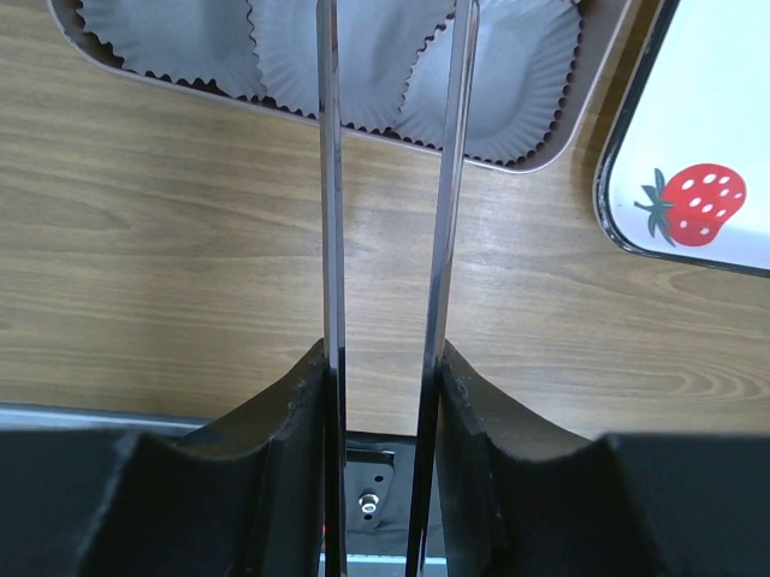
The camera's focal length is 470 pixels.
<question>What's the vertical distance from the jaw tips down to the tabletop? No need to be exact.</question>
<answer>About 111 millimeters</answer>
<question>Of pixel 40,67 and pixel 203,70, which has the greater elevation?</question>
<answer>Pixel 203,70</answer>
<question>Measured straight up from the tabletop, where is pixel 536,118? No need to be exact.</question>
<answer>About 26 millimeters</answer>
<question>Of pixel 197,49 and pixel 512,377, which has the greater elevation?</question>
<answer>Pixel 197,49</answer>
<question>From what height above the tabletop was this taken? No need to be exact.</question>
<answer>About 234 millimeters</answer>
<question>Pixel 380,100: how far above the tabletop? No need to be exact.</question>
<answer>About 29 millimeters</answer>
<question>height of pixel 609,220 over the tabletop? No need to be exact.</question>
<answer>About 19 millimeters</answer>
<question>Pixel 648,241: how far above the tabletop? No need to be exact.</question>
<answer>About 15 millimeters</answer>
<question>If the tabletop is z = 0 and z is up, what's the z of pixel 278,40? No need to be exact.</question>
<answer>About 26 millimeters</answer>
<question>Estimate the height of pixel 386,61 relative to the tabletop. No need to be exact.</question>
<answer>About 28 millimeters</answer>
